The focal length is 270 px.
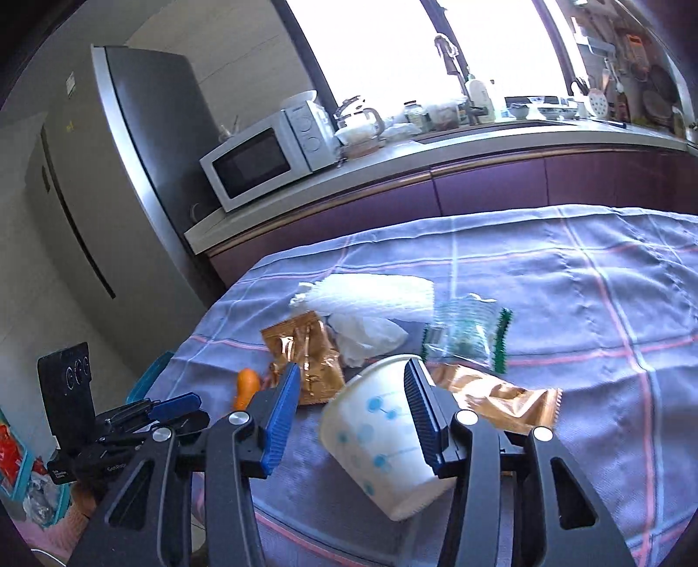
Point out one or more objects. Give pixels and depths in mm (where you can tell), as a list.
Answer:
- tissue (367,331): 231 mm
- fridge (109,174)
- clear wrapper (467,333)
- cup (380,441): 121 mm

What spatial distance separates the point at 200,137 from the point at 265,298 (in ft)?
3.289

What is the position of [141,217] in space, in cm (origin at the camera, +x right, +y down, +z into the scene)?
(-63.5, -25.6, 60.0)

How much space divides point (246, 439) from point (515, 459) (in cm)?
8.5

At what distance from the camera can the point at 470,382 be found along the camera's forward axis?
0.163m

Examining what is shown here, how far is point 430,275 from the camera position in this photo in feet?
0.982

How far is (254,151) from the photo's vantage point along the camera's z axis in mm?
758

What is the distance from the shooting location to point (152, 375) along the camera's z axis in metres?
0.492

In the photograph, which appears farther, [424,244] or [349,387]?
[424,244]

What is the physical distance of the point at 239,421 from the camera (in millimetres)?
75

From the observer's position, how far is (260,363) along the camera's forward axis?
0.283 m

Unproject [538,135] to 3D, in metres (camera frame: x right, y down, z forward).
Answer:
(0.493, -0.439, 0.472)

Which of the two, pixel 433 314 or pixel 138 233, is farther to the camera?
pixel 138 233

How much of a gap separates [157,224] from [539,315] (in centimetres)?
91.4

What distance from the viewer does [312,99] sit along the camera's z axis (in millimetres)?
754

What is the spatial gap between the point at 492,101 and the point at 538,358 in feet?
3.906

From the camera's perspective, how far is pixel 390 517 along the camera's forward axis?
0.329 feet
